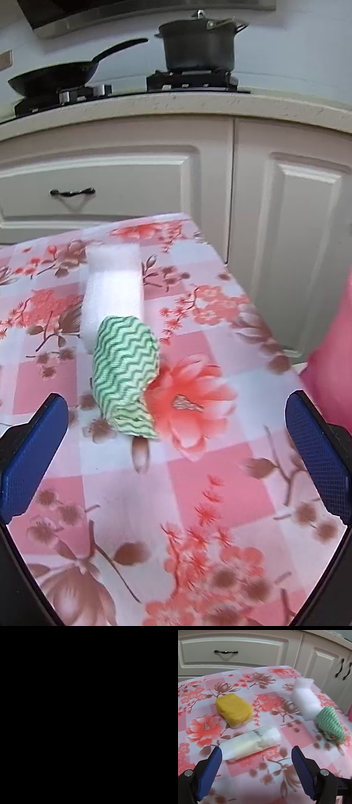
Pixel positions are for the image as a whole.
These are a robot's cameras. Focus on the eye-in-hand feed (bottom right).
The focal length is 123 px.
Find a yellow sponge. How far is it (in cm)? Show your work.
Position in the image: (233, 709)
Edge pixels: (223, 718), (244, 700)
Size in pixels = √((244 − 223)² + (718 − 700)²) = 28 px
Actual size ≈ 5.3 cm
Distance = focal length × actual size ÷ size in pixels = 123 × 5.3 ÷ 28 = 23.3 cm
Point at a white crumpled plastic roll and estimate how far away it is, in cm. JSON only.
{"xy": [250, 743], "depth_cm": 17.0}
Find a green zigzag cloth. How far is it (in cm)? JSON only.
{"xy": [331, 723], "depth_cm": 20.7}
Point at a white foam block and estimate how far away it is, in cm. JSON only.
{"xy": [305, 702], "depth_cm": 25.5}
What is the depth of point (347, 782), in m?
0.06
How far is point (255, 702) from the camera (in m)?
0.28
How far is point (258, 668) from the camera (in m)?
0.41
